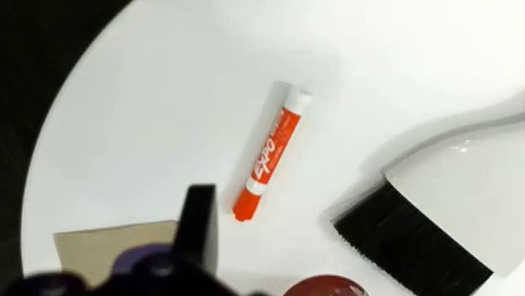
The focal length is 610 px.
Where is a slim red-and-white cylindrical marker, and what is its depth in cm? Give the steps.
Pixel: (298, 97)
Edges: (238, 220), (302, 91)
Apparent span = sqrt((302 - 238)^2 + (220 - 91)^2) = 144 px
True span ≈ 11.7 cm
Distance from the camera = focal length * true span / apparent span = 610 * 11.7 / 144 = 49.6 cm
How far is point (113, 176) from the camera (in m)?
0.490
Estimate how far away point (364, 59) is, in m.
0.472
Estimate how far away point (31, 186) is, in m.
0.486
